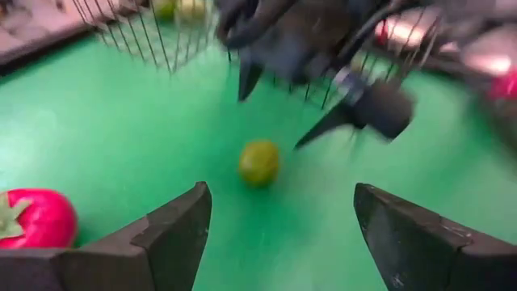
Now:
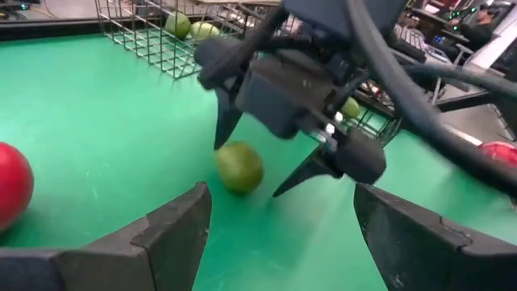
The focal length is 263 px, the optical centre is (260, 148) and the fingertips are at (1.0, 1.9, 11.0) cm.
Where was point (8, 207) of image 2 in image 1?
[66, 234]
